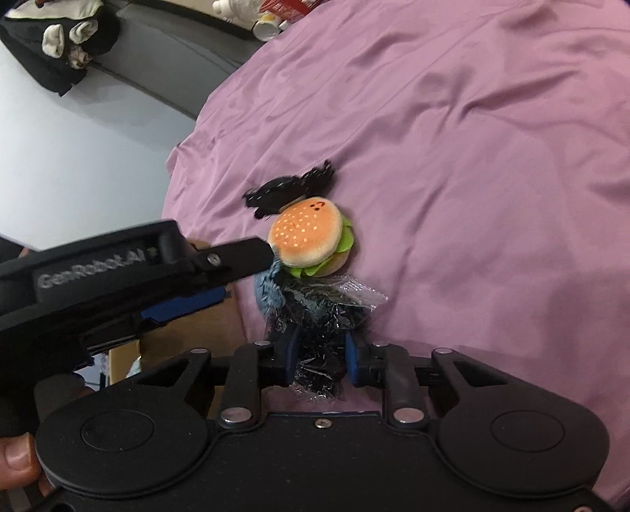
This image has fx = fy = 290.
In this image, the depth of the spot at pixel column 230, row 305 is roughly 24.8 cm.
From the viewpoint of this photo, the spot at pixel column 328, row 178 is 20.1 cm away.
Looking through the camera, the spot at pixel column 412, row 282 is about 14.1 cm away.
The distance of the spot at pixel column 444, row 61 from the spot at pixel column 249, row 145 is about 23.4 cm.
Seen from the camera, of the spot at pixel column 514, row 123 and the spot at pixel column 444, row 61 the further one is the spot at pixel column 444, row 61.
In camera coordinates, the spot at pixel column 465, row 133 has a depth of 13.6 cm.
